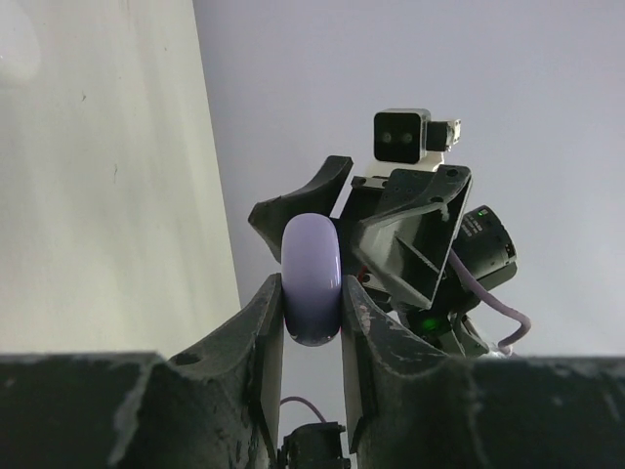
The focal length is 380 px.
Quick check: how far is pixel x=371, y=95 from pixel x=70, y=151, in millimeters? 569 millimeters
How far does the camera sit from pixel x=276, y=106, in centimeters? 70.5 centimeters
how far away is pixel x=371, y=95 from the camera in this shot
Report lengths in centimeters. 70.8 centimeters
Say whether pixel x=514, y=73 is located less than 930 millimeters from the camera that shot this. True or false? true
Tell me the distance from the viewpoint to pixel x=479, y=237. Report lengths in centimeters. 31.5 centimeters
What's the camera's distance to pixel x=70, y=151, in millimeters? 245 millimeters
